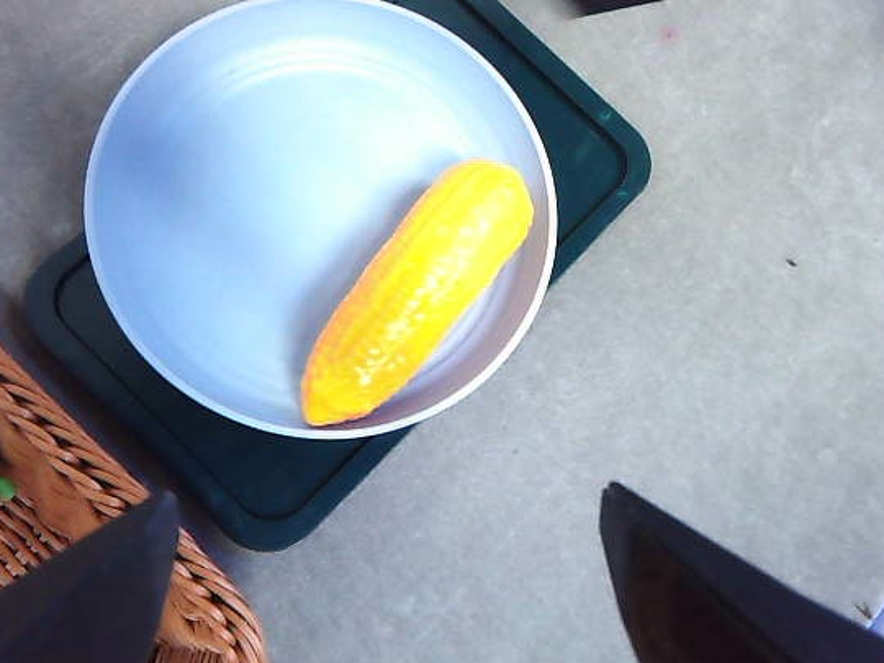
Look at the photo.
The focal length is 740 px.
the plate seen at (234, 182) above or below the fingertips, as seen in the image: Above.
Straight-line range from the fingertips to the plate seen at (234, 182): 0.254 metres.
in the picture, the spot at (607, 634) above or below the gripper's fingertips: Below.
